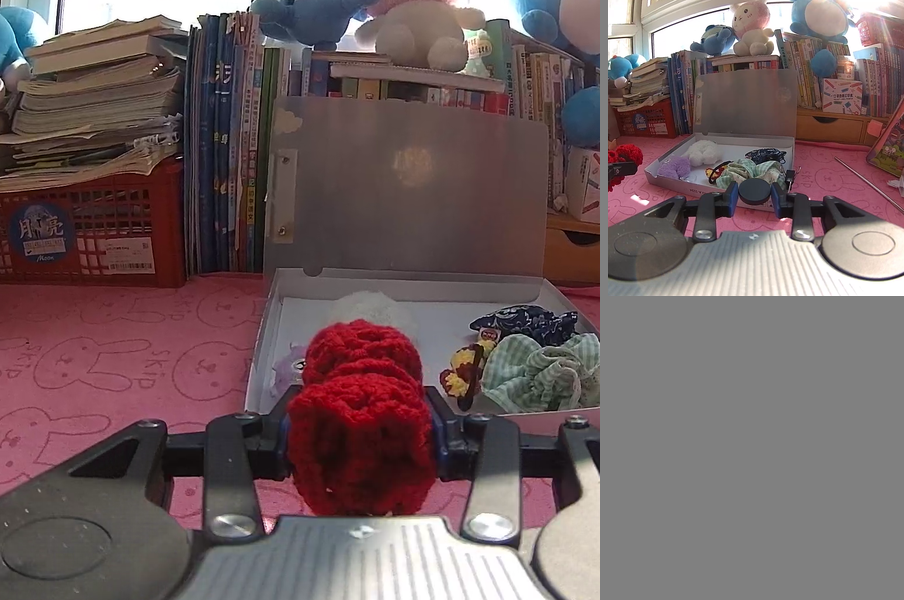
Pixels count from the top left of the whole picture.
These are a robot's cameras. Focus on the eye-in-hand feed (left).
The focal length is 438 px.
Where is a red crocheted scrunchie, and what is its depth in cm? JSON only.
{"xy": [359, 424], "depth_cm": 10.5}
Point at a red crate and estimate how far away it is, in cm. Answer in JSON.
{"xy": [66, 231], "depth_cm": 41.8}
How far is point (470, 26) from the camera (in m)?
0.469
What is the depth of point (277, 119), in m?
0.431
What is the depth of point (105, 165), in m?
0.318
